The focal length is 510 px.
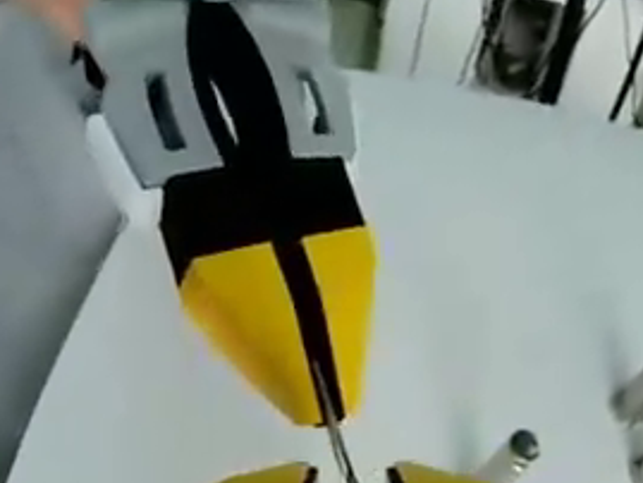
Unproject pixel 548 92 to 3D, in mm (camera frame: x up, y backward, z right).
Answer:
(269, -820, 408)

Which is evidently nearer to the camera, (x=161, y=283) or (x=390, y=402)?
(x=390, y=402)

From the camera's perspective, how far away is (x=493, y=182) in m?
0.40

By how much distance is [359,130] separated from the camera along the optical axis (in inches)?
17.26

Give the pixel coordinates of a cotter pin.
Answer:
(340, 455)

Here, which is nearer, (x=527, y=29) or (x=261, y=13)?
(x=261, y=13)

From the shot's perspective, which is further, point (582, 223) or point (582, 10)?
point (582, 10)

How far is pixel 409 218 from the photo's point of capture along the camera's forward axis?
1.156 feet

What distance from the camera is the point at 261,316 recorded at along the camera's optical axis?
11.2 cm

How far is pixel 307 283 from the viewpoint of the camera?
0.405 feet

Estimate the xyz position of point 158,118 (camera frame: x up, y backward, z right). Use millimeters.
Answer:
(32, -126, -43)

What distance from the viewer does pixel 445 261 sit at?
32.3cm

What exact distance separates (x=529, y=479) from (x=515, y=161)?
296mm

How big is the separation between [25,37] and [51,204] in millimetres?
107

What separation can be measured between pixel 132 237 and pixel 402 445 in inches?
8.18

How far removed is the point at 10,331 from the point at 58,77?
16.1 cm

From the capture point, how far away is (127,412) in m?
0.22

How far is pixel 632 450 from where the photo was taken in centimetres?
22.3
